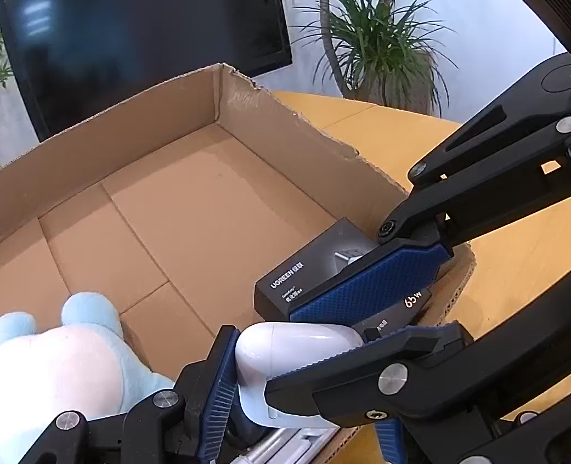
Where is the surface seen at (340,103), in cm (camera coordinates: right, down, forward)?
(13.3, -31.8, 79.2)

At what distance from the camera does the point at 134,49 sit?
91.4 cm

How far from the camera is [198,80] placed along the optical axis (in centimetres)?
36.2

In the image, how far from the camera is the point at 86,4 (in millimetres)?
726

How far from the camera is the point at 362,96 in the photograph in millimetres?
1486

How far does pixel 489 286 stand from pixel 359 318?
0.258m

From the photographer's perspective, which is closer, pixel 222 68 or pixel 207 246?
pixel 207 246

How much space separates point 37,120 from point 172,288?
92.6 centimetres

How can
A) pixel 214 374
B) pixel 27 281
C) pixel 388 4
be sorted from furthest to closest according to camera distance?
pixel 388 4 → pixel 27 281 → pixel 214 374

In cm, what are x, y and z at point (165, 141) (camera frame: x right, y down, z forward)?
(-14.4, -11.0, 38.2)

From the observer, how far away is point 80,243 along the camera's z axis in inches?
11.54

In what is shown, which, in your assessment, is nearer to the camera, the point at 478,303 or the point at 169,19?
the point at 478,303

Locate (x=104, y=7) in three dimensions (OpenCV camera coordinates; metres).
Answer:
(-0.562, -0.699, 0.772)

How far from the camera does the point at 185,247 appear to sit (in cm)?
30.3

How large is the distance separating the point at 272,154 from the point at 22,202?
283 millimetres

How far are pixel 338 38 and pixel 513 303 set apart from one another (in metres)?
1.414

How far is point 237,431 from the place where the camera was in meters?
0.175

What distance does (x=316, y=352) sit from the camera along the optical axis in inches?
3.87

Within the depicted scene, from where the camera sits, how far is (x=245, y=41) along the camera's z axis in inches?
46.46

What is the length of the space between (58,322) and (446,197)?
0.301 metres

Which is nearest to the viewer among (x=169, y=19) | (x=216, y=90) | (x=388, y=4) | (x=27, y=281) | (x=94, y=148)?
(x=27, y=281)

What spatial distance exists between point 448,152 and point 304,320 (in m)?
0.073
